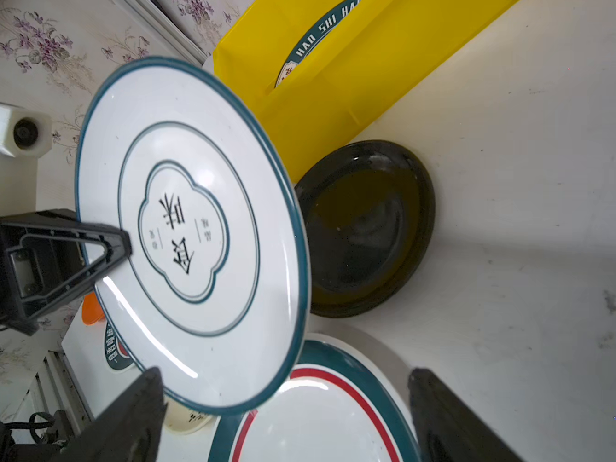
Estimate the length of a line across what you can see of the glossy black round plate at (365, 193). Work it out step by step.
Actual size ≈ 13.6 cm
Edges: (358, 142), (379, 303)
Size in the image = sqrt((379 - 358)^2 + (303 - 142)^2) = 162 px
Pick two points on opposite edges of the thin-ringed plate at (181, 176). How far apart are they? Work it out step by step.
Actual size ≈ 17.1 cm
Edges: (149, 57), (239, 412)
Size in the image = sqrt((239 - 149)^2 + (412 - 57)^2) = 366 px
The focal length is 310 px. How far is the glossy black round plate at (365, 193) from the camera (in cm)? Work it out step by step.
Depth = focal length * actual size / size in the image = 310 * 13.6 / 162 = 26.0 cm
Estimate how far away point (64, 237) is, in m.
0.202
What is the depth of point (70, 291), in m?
0.205
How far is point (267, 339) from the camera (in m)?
0.140
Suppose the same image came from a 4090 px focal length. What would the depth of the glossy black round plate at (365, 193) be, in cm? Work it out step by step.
Depth = focal length * actual size / size in the image = 4090 * 13.6 / 162 = 343.4 cm
